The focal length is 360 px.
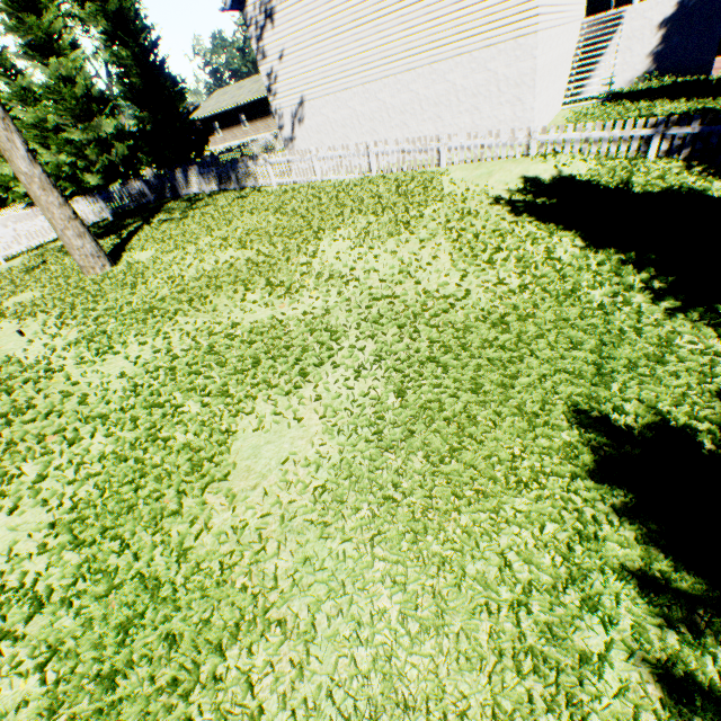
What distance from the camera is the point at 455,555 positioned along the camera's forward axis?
276 centimetres

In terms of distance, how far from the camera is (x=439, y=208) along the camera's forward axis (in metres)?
8.34

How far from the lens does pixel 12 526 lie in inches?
142

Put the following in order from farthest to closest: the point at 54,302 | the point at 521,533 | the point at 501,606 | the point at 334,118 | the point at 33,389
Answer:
1. the point at 334,118
2. the point at 54,302
3. the point at 33,389
4. the point at 521,533
5. the point at 501,606

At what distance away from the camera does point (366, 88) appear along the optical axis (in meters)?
12.9

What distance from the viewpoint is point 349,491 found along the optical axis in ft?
10.9

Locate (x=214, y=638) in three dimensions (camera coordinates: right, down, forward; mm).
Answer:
(-1049, 1996, 2592)

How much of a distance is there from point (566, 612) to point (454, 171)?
11.0 m

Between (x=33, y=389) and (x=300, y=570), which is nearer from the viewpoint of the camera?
(x=300, y=570)

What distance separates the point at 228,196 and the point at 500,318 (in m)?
15.7

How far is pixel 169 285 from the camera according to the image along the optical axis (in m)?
8.12

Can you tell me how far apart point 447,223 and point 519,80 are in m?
6.85

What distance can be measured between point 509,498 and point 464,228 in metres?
5.60

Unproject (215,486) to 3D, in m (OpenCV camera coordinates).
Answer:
(-1.45, 1.26, 3.61)

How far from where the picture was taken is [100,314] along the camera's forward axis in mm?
7504

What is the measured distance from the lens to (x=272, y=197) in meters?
13.4

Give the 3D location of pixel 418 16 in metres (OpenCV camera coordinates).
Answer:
(1.76, -10.43, 10.92)

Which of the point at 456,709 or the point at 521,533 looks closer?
the point at 456,709

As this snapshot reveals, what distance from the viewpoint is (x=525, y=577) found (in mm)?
2602

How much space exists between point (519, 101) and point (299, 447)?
1260cm

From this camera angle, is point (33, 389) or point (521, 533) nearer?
point (521, 533)

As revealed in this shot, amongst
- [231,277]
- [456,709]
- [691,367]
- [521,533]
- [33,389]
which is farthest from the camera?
[231,277]

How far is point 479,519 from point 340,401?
6.24 feet
